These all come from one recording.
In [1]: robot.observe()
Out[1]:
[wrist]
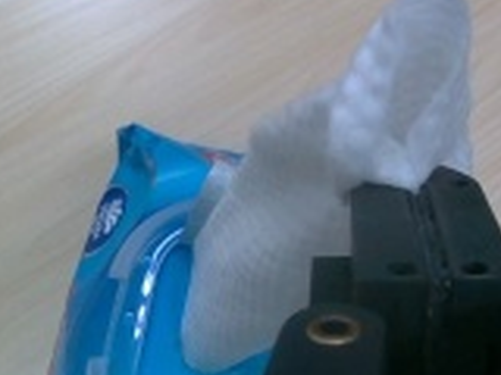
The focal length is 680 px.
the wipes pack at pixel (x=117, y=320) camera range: 23.0cm
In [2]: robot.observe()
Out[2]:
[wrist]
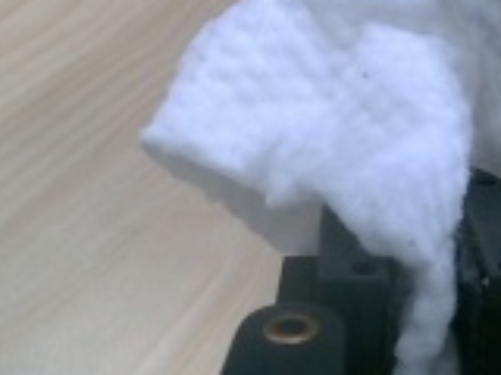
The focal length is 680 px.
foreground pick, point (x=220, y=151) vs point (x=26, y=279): Point (x=220, y=151)
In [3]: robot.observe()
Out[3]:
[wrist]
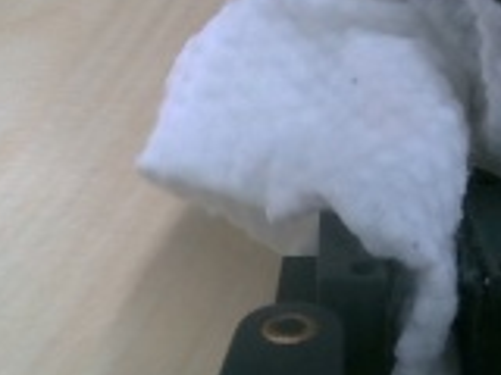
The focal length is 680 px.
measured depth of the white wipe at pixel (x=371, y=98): 9.1cm
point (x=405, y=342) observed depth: 8.3cm
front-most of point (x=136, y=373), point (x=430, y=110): Point (x=430, y=110)
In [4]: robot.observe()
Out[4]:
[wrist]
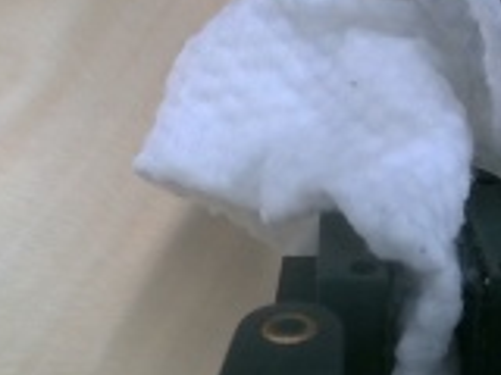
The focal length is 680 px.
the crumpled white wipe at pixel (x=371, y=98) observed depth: 9.0cm
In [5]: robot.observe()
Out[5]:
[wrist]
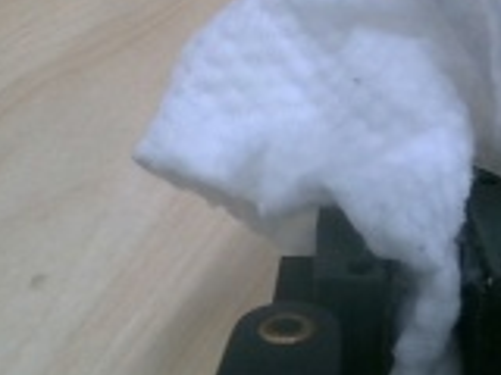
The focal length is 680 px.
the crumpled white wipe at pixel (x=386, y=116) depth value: 8.7cm
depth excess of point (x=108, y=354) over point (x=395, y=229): 6.5cm
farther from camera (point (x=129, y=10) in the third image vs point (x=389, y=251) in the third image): Point (x=129, y=10) in the third image
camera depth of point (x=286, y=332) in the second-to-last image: 7.2cm
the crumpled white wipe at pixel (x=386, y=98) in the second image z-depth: 9.1cm
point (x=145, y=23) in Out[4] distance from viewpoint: 15.9cm
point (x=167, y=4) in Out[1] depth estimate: 42.2cm
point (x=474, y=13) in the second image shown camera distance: 9.1cm
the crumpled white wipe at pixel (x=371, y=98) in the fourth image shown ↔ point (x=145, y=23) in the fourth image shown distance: 8.4cm
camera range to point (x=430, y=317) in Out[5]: 8.1cm
